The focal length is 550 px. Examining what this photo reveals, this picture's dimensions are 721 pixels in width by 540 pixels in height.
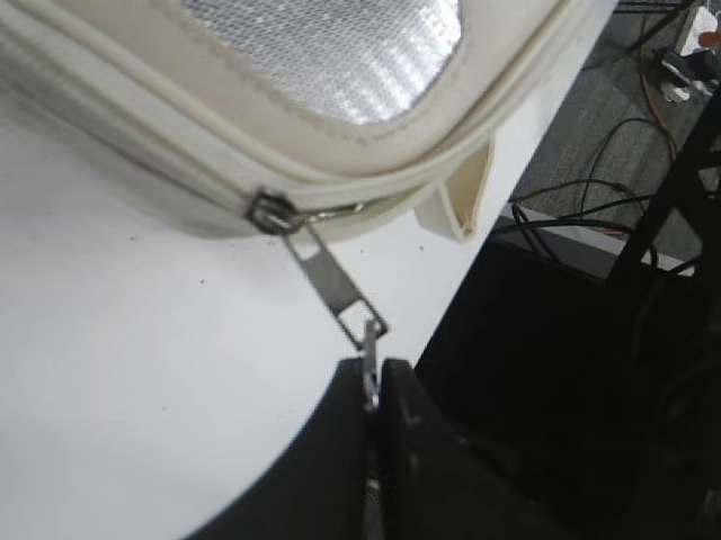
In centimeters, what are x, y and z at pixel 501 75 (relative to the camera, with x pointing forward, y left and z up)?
(12.1, -3.1, 3.8)

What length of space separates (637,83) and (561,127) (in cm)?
26.5

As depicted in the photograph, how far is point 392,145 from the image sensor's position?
111mm

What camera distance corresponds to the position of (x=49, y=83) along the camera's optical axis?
90mm

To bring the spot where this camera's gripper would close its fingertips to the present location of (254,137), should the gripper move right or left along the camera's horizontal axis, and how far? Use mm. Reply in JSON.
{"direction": "left", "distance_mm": 22}

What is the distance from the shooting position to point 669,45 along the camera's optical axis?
139.0 cm

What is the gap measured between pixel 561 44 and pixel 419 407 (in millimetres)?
90

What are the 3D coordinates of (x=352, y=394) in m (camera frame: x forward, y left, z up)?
(0.099, 0.002, -0.026)

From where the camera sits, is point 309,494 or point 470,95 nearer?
point 309,494

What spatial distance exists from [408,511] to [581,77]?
1.368 meters

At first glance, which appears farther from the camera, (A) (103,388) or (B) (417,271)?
(B) (417,271)

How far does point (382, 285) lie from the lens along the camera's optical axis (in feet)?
0.872

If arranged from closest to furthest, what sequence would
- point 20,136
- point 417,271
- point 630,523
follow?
point 20,136
point 417,271
point 630,523

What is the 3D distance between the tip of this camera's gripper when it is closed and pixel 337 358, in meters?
0.140

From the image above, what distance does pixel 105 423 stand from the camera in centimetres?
22.0

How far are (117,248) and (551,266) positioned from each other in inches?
18.32

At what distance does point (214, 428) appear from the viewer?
0.237 m

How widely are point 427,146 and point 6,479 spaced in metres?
0.203

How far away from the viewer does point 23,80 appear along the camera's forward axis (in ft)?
0.295

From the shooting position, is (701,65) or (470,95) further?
(701,65)

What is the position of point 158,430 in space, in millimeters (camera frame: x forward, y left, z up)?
(228, 83, -73)

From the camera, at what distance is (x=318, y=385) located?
255mm

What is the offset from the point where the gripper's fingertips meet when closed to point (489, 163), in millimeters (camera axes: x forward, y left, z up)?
(81, -44, 67)

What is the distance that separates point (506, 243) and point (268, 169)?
552 millimetres

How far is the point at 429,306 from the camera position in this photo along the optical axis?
0.908 ft

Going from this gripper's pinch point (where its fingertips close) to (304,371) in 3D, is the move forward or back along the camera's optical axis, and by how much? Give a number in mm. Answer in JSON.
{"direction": "forward", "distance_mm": 132}

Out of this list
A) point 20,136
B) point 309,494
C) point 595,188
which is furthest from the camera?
point 595,188
